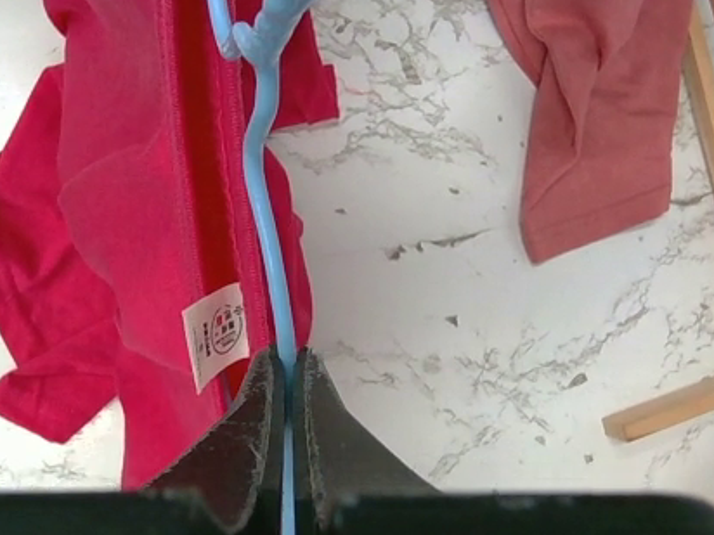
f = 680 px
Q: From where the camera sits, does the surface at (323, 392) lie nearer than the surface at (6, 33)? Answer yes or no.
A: Yes
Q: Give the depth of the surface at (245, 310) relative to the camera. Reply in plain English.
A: Looks like 8.1 inches.
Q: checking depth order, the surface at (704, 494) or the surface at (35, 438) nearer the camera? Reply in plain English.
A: It's the surface at (35, 438).
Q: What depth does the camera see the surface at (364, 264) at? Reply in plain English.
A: Estimated at 17.2 inches.
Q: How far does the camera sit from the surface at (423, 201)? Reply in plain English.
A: Roughly 17.7 inches.
